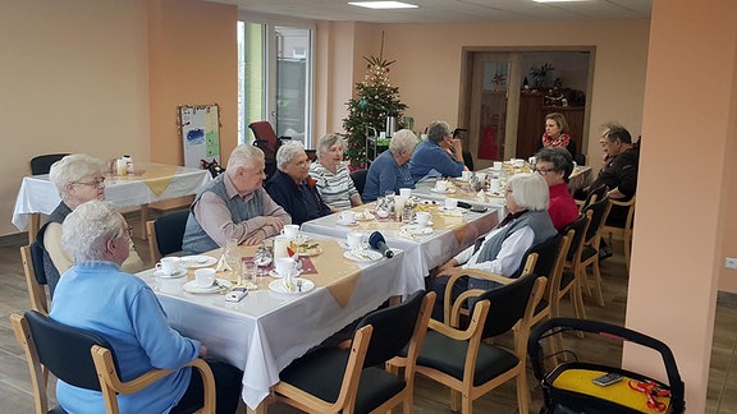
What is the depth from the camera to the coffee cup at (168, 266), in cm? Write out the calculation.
Edges: (156, 267), (180, 267)
Physical size parallel to the image plane ~ 10.3 cm
Size in pixels = 180 - 156 = 24 px
Focal length ~ 690 px
Distance = focal length * physical size / size in pixels = 690 * 10.3 / 24 = 296.1 cm
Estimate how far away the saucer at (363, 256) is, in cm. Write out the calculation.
Edges: (343, 256), (382, 255)
Physical size parallel to the image plane ~ 19.0 cm
Size in pixels = sqrt((382 - 343)**2 + (256 - 255)**2) = 39 px
Distance = focal length * physical size / size in pixels = 690 * 19.0 / 39 = 336.2 cm
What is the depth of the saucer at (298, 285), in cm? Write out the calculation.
Edges: (268, 286), (315, 286)
Physical size parallel to the image plane ~ 19.5 cm
Size in pixels = 315 - 268 = 47 px
Distance = focal length * physical size / size in pixels = 690 * 19.5 / 47 = 286.3 cm
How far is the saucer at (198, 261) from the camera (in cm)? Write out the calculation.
Edges: (181, 262), (217, 260)
Physical size parallel to the image plane ~ 16.9 cm
Size in pixels = sqrt((217 - 181)**2 + (262 - 260)**2) = 36 px
Distance = focal length * physical size / size in pixels = 690 * 16.9 / 36 = 323.9 cm
